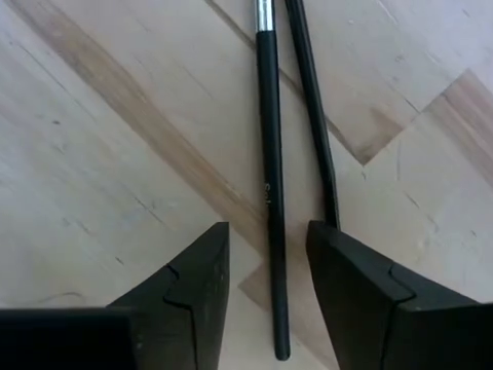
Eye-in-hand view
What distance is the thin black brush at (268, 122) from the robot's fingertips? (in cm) 3.9
